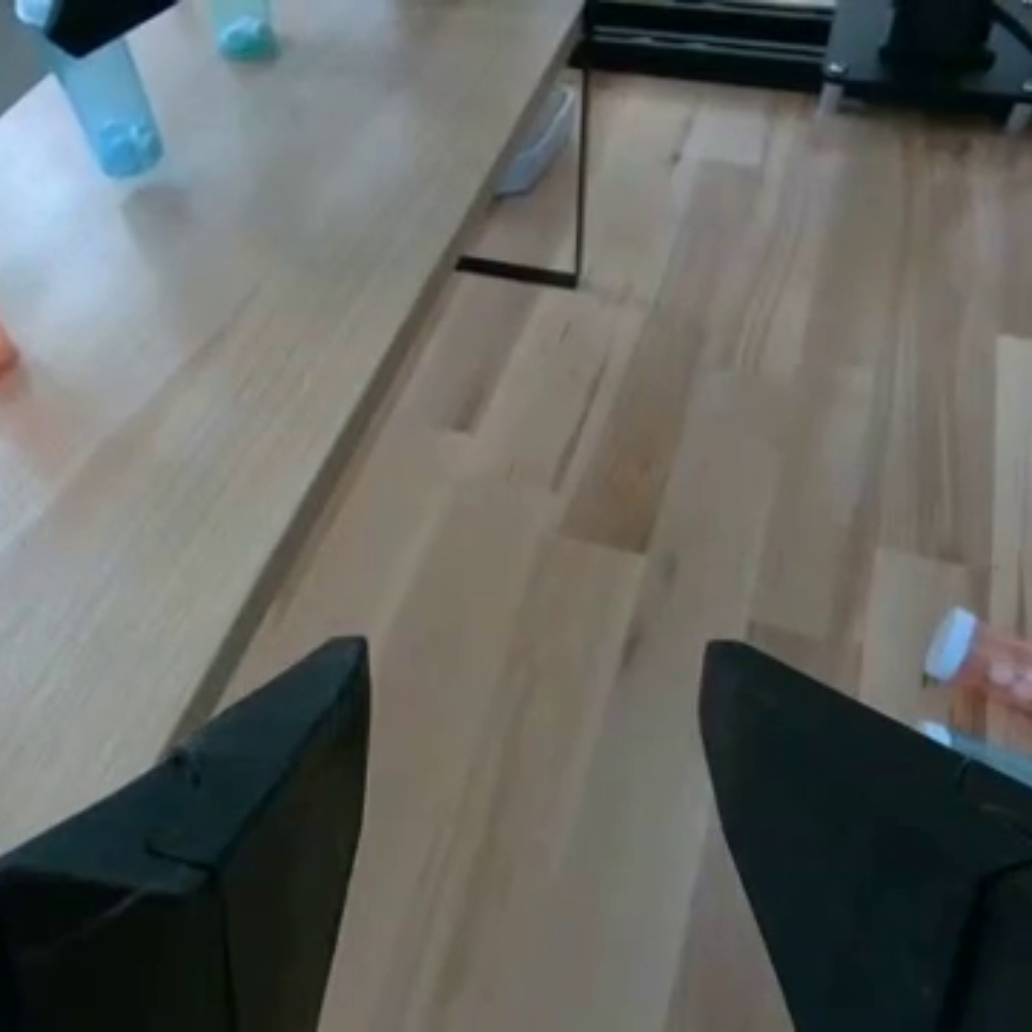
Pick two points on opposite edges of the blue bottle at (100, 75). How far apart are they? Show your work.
Actual size ~ 2.4 cm
Edges: (66, 94), (132, 59)
Apparent size = sqrt((132 - 66)**2 + (94 - 59)**2) = 75 px
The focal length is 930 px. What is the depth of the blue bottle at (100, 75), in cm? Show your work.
Distance = focal length * actual size / apparent size = 930 * 2.4 / 75 = 29.8 cm
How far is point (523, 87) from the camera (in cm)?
32.9
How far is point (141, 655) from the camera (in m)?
0.203
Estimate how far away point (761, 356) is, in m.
0.444
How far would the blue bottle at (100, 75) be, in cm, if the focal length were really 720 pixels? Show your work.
Distance = focal length * actual size / apparent size = 720 * 2.4 / 75 = 23.0 cm
